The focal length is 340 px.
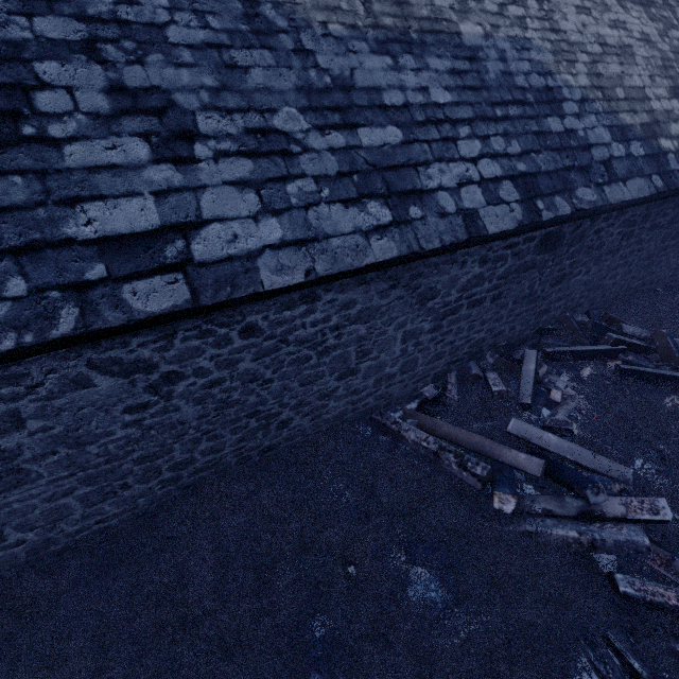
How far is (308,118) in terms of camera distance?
11.0 feet

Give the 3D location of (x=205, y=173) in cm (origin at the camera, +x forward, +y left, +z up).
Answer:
(288, 114, 141)

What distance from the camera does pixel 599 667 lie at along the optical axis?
9.87 feet

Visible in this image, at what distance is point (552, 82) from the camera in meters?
4.93

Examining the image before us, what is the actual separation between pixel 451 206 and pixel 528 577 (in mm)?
3998

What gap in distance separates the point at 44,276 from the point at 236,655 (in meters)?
3.45

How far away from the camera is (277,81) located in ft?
10.8

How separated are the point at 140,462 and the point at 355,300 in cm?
280

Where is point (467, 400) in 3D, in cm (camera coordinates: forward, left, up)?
(529, -199, -95)

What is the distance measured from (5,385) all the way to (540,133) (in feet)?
21.0

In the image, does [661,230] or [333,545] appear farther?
[661,230]

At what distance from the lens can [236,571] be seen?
3.38 meters

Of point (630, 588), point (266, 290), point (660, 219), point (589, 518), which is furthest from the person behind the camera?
point (660, 219)

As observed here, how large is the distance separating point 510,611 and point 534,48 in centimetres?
713

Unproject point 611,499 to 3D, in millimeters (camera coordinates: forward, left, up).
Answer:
(3836, -3075, -1804)

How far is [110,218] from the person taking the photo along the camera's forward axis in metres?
2.56

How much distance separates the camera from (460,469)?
4.11m

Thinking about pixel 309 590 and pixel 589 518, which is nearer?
pixel 309 590

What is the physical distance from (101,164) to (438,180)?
10.5 feet

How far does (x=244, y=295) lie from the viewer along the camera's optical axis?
2.82 meters

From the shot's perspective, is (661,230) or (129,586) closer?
(129,586)

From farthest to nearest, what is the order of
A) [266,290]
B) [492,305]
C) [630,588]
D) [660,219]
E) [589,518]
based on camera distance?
1. [660,219]
2. [492,305]
3. [589,518]
4. [630,588]
5. [266,290]

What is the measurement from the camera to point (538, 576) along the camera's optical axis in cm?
333
